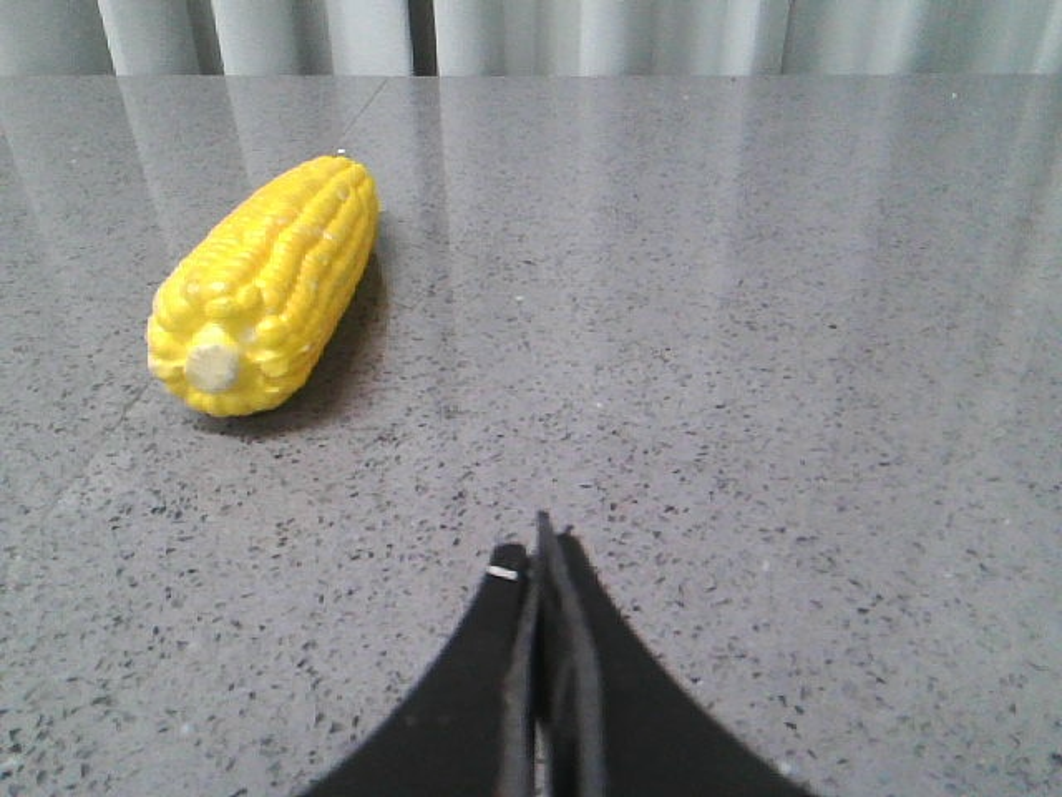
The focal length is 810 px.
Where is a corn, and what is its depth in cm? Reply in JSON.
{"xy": [267, 283], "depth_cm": 23.4}
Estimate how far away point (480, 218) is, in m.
0.397
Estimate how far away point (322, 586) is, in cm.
19.6
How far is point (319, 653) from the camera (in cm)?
18.0
